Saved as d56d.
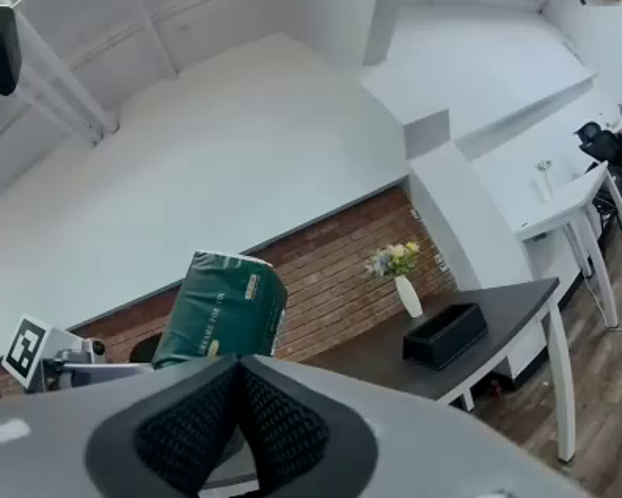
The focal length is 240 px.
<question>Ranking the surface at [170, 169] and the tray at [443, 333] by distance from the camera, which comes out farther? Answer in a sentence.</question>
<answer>Between the surface at [170, 169] and the tray at [443, 333], the more distant from the lens is the surface at [170, 169].</answer>
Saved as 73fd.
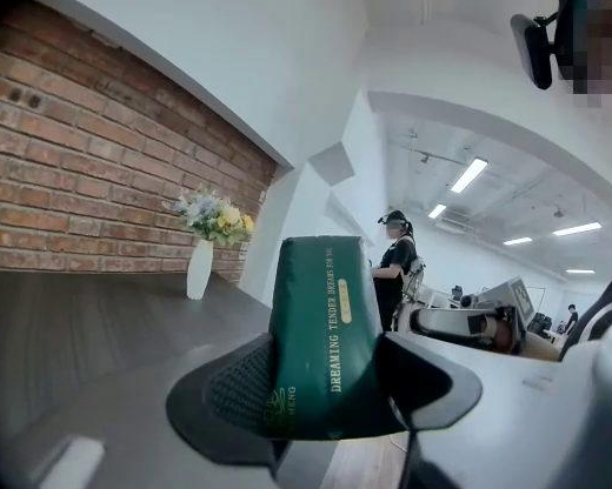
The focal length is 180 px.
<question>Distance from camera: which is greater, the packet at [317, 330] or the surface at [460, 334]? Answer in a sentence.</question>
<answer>Of the packet at [317, 330] and the surface at [460, 334], the camera is farther from the surface at [460, 334].</answer>
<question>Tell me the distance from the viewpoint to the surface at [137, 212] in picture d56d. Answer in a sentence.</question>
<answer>From the lens, the surface at [137, 212] in picture d56d is about 3.7 ft away.</answer>
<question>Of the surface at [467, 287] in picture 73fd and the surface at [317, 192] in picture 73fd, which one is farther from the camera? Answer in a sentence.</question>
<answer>Of the pair the surface at [317, 192] in picture 73fd and the surface at [467, 287] in picture 73fd, the one farther out is the surface at [467, 287] in picture 73fd.</answer>
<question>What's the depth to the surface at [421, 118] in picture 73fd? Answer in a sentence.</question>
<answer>From where the picture was taken, the surface at [421, 118] in picture 73fd is about 2.9 ft away.</answer>
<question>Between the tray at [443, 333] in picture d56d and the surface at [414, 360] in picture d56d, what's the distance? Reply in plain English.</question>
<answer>Straight-line distance, the tray at [443, 333] in picture d56d to the surface at [414, 360] in picture d56d: 0.5 ft.</answer>
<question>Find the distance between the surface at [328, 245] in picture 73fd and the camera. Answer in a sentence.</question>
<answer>The surface at [328, 245] in picture 73fd appears at a camera distance of 0.4 ft.</answer>
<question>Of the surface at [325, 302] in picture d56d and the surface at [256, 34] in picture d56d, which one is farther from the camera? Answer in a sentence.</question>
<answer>For the surface at [256, 34] in picture d56d versus the surface at [325, 302] in picture d56d, the deeper object is the surface at [256, 34] in picture d56d.</answer>
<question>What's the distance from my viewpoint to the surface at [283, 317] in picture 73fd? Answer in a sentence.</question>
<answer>Along the camera's viewing axis, the surface at [283, 317] in picture 73fd is 0.3 ft out.</answer>
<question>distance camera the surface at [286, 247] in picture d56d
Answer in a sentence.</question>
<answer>The distance between the lens and the surface at [286, 247] in picture d56d is 4.3 ft.</answer>
